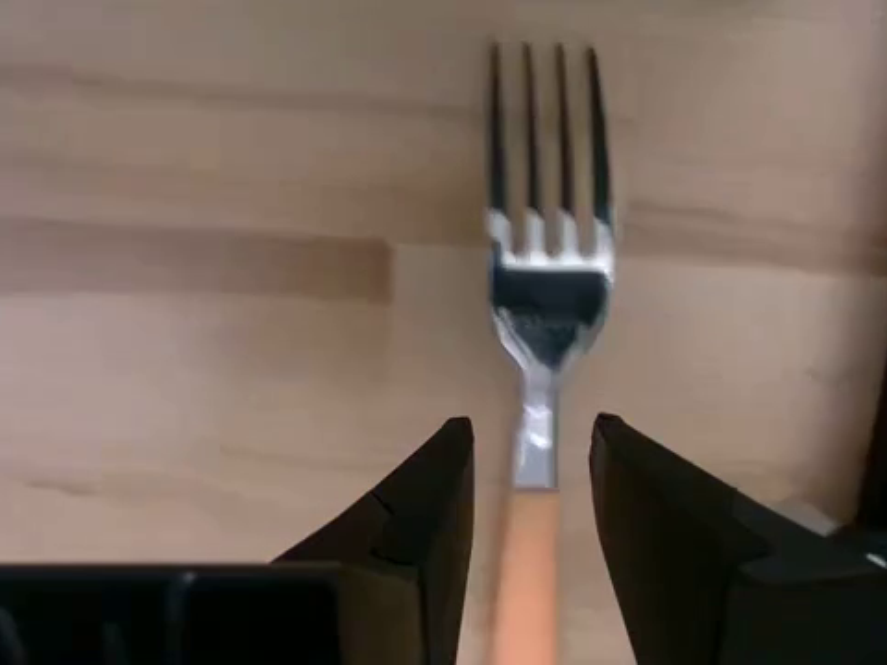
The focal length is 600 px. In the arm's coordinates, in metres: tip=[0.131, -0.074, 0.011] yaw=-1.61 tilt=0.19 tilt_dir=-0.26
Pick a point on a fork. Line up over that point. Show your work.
Fork: pixel (549, 285)
Where the gripper would land: (525, 404)
Error right in the image: about 0.004 m
Error up in the image: about 0.026 m
Image right, in the arm's axes = (cos(yaw), sin(yaw)) = (cos(-1.61), sin(-1.61)) = (-0.039, -0.999)
Image up, in the arm's axes = (-sin(yaw), cos(yaw)) = (0.999, -0.039)
Move = error right * image right + error up * image up = 0.004 * (-0.039, -0.999) + 0.026 * (0.999, -0.039) = (0.026, -0.005) m
Goal = tip + move = (0.131, -0.074) + (0.026, -0.005) = (0.157, -0.079) m
Length of the move = sqrt(0.026^2 + (-0.005)^2) = 0.026 m
Lined up to begin with (within 0.02 m)? 0.026 >= 0.02, so no
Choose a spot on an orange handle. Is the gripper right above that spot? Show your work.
Orange handle: pixel (525, 636)
Where the gripper would land: (525, 404)
Error right in the image: about 0.001 m
Error up in the image: about -0.059 m
Image right, in the arm's axes = (cos(yaw), sin(yaw)) = (cos(-1.61), sin(-1.61)) = (-0.039, -0.999)
Image up, in the arm's axes = (-sin(yaw), cos(yaw)) = (0.999, -0.039)
Move = error right * image right + error up * image up = 0.001 * (-0.039, -0.999) + (-0.059) * (0.999, -0.039) = (-0.059, 0.001) m
Goal = tip + move = (0.131, -0.074) + (-0.059, 0.001) = (0.072, -0.073) m
Length of the move = sqrt((-0.059)^2 + 0.001^2) = 0.059 m
Lined up (within 0.02 m)? 0.059 >= 0.02, so no
